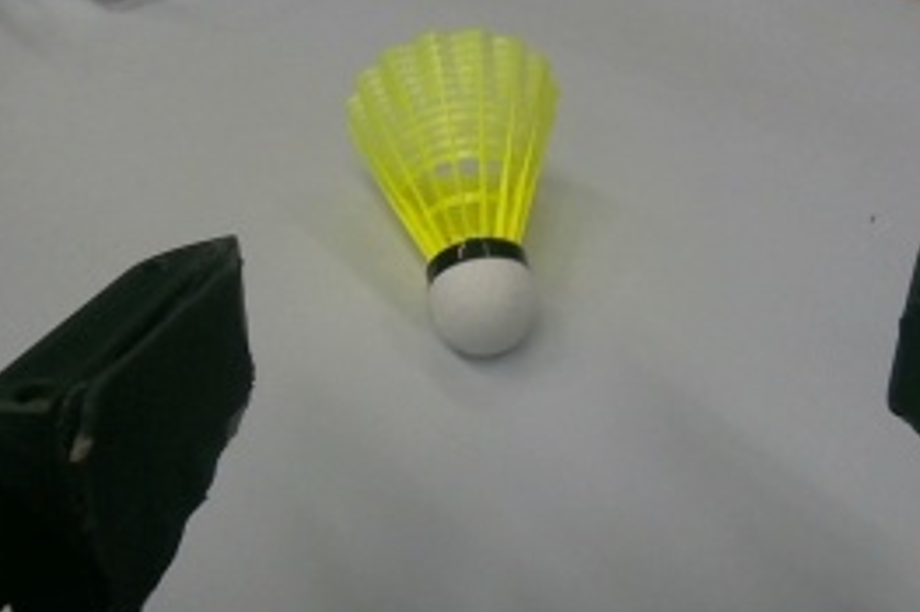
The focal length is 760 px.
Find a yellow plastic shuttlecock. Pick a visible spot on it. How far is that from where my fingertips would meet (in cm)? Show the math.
Where the fingertips would meet: at (551, 295), depth ≈ 11.2 cm
Yellow plastic shuttlecock: at (453, 99), depth ≈ 20.6 cm
Ahead = object depth - fingertip depth = 20.6 - 11.2 = 9.4 cm
Right of the fingertips ≈ -1.9 cm
Down from the fingertips ≈ -4.6 cm
Total distance = √(ahead² + right² + down²) = √(9.4² + (-1.9)² + (-4.6)²) = 10.6 cm
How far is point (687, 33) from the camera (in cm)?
34.5
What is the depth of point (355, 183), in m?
0.252
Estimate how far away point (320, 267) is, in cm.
22.1
